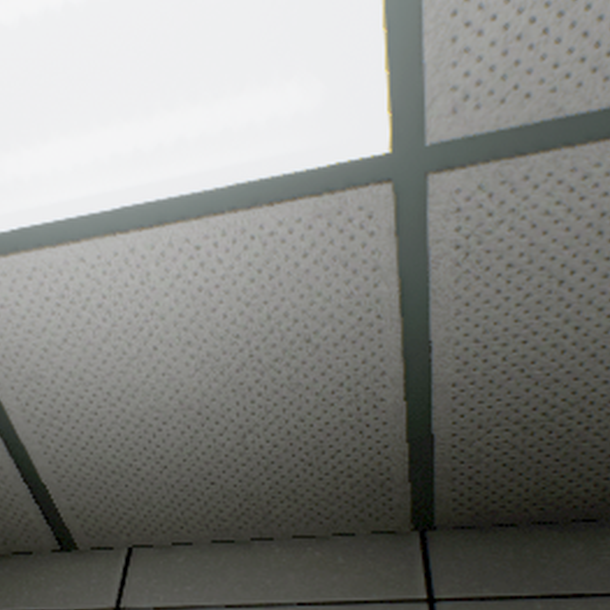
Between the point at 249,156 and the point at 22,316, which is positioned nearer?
the point at 249,156

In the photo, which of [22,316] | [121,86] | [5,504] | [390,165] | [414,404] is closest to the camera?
[121,86]

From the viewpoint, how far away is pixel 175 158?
1.42 meters

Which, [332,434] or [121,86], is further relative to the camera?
[332,434]

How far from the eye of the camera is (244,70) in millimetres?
1346

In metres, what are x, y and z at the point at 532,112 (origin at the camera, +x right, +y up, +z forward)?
(0.34, 0.29, 1.40)

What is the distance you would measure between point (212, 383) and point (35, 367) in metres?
0.42

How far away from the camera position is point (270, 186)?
147 cm

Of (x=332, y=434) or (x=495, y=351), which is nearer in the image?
(x=495, y=351)

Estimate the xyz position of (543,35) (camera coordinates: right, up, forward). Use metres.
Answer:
(0.33, 0.38, 1.34)

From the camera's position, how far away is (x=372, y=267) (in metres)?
1.55

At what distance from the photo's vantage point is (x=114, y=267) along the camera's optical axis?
1530 millimetres

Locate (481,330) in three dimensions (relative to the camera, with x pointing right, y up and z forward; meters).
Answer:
(0.34, -0.07, 1.63)

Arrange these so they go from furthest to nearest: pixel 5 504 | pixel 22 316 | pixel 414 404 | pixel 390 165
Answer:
pixel 5 504 > pixel 414 404 > pixel 22 316 > pixel 390 165

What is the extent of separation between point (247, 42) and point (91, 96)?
277mm

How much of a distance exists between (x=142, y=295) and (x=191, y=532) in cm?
76

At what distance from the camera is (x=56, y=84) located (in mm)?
1341

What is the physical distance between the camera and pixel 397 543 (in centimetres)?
195

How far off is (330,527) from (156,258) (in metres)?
0.89

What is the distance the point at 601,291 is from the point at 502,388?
0.27 metres

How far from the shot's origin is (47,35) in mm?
1300

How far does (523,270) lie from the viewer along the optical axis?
1.56 metres

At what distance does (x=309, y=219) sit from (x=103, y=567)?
1171mm
